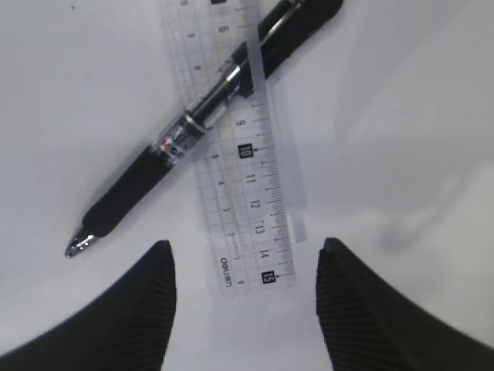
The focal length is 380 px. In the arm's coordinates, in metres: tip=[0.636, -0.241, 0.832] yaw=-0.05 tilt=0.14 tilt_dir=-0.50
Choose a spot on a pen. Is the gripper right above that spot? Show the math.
Pen: pixel (205, 115)
Spot straight below the gripper: (233, 200)
Offset right in the picture ~ -0.009 m
Offset up in the picture ~ 0.035 m
Picture right, in the arm's axes = (cos(yaw), sin(yaw)) = (cos(-0.05), sin(-0.05)) = (0.999, -0.050)
Picture up, in the arm's axes = (-sin(yaw), cos(yaw)) = (0.050, 0.999)
Move = offset right * picture right + offset up * picture up = -0.009 * (0.999, -0.050) + 0.035 * (0.050, 0.999) = (-0.007, 0.035) m
Target = tip + move = (0.636, -0.241) + (-0.007, 0.035) = (0.629, -0.206) m
Length of the move = sqrt((-0.007)**2 + 0.035**2) = 0.036 m
Lined up (within 0.02 m)? 0.036 >= 0.02, so no
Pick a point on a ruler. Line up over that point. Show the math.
Ruler: pixel (243, 148)
Spot straight below the gripper: (233, 200)
Offset right in the picture ~ 0.005 m
Offset up in the picture ~ 0.021 m
Picture right, in the arm's axes = (cos(yaw), sin(yaw)) = (cos(-0.05), sin(-0.05)) = (0.999, -0.050)
Picture up, in the arm's axes = (-sin(yaw), cos(yaw)) = (0.050, 0.999)
Move = offset right * picture right + offset up * picture up = 0.005 * (0.999, -0.050) + 0.021 * (0.050, 0.999) = (0.006, 0.021) m
Target = tip + move = (0.636, -0.241) + (0.006, 0.021) = (0.642, -0.220) m
Length of the move = sqrt(0.006**2 + 0.021**2) = 0.022 m
Lined up to begin with (within 0.02 m)? 0.022 >= 0.02, so no
